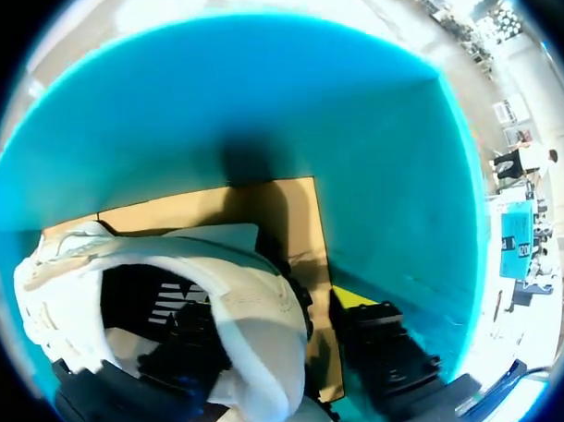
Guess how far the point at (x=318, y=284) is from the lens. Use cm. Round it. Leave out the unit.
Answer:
16
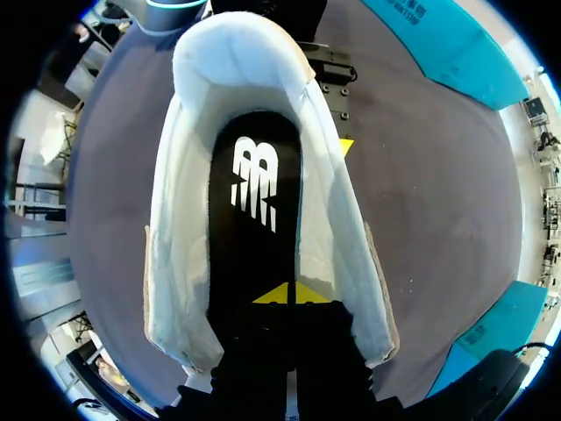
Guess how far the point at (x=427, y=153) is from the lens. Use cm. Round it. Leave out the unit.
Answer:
15
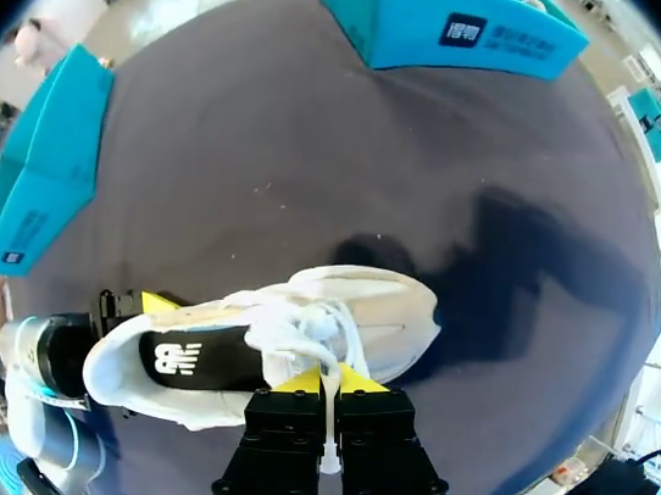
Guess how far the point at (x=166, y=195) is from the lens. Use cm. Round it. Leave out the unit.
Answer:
24
